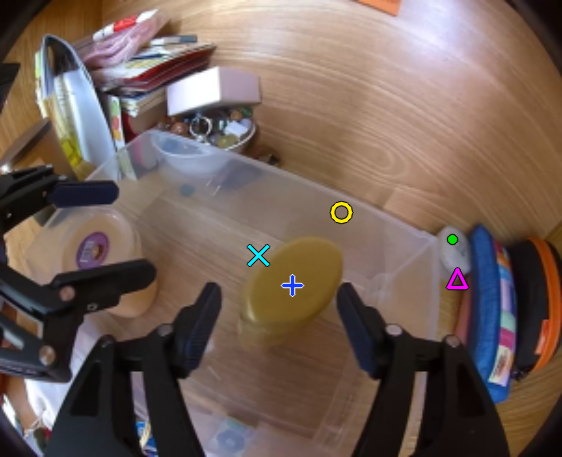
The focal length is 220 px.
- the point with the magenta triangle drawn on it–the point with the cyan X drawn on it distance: 9 in.
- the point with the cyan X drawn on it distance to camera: 7 in.
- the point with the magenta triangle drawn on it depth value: 7 in.
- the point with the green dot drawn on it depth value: 8 in.
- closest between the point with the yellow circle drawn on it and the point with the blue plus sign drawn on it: The point with the blue plus sign drawn on it.
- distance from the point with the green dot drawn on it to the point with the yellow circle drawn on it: 7 in.
